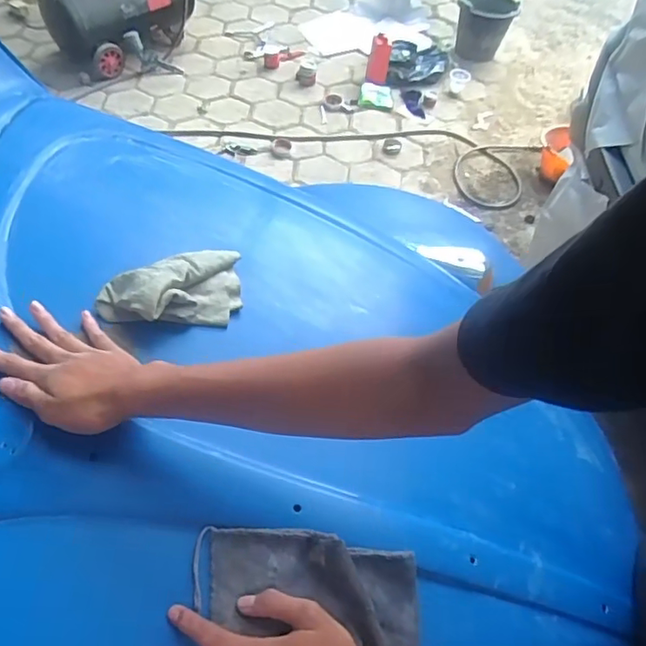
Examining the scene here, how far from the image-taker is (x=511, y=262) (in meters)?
0.941

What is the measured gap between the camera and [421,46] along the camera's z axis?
245.2cm

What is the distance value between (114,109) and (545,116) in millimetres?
1741

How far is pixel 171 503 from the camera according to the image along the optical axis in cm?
48.5

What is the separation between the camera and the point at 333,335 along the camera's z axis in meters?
0.649

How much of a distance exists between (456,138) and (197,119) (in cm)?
100.8

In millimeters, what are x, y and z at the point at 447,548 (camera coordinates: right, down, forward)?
(119, 217, 541)

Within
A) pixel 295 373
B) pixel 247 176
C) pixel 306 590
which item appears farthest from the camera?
pixel 247 176

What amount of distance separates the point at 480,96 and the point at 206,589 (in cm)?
235.7

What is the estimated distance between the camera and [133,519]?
1.546ft

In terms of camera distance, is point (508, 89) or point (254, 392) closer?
point (254, 392)

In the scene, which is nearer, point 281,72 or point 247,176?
point 247,176

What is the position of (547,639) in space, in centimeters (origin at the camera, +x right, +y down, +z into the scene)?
(21.9, 31.0, 55.3)

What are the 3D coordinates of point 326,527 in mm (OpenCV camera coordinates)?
(3, 184, 504)

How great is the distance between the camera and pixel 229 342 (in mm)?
596

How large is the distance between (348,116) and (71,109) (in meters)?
1.574

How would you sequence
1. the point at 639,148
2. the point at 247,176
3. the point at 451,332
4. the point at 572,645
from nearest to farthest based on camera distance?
the point at 451,332 < the point at 572,645 < the point at 247,176 < the point at 639,148

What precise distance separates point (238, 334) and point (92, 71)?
7.073 ft

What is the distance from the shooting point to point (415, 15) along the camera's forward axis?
2.582 meters

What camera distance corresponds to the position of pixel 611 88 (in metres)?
1.377

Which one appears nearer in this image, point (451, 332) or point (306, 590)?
point (451, 332)

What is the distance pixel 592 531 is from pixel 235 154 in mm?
1793

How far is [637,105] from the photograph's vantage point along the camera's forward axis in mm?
1249
